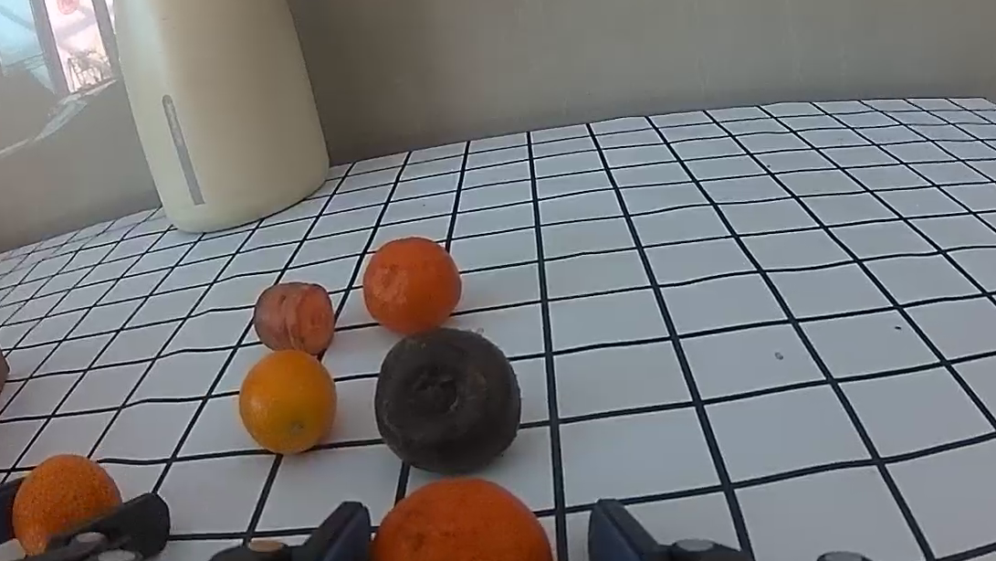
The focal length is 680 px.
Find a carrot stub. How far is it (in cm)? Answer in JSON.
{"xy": [296, 318], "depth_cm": 26.8}
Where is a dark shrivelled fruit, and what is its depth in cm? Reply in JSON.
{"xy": [449, 400], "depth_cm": 19.3}
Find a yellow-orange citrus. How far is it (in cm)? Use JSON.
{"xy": [289, 400], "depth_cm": 21.1}
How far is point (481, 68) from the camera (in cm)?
51.6
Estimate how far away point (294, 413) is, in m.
0.211
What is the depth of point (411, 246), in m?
0.269
